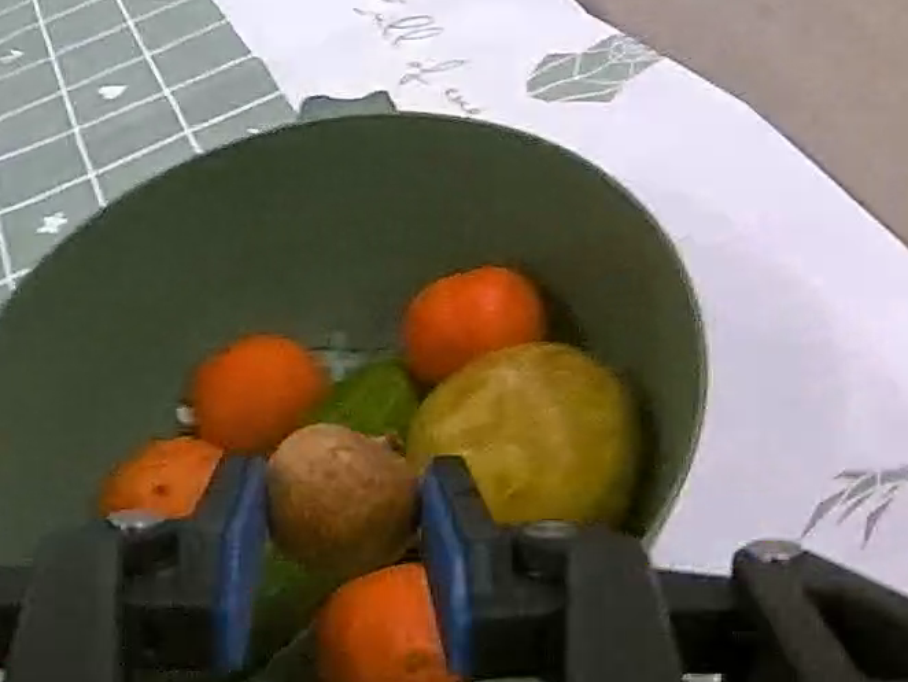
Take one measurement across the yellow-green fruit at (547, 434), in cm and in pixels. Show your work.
True size ≈ 5.7 cm
Edge pixels: (409, 434), (638, 434)
Size in the image = 638 - 409 = 229 px
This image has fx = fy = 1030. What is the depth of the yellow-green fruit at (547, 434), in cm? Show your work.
Distance from the camera = focal length * true size / size in the image = 1030 * 5.7 / 229 = 25.6 cm
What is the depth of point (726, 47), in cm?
43.6
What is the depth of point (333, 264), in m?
0.33
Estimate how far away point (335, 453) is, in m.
0.14
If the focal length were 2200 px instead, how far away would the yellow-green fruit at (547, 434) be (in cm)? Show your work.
Distance from the camera = focal length * true size / size in the image = 2200 * 5.7 / 229 = 54.8 cm
